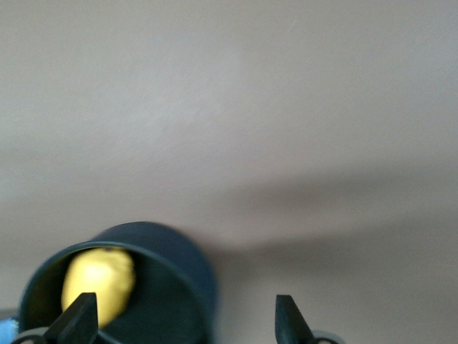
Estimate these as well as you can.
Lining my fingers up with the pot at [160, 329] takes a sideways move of 4cm left.
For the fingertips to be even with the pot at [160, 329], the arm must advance 15cm.
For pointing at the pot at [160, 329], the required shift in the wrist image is down.
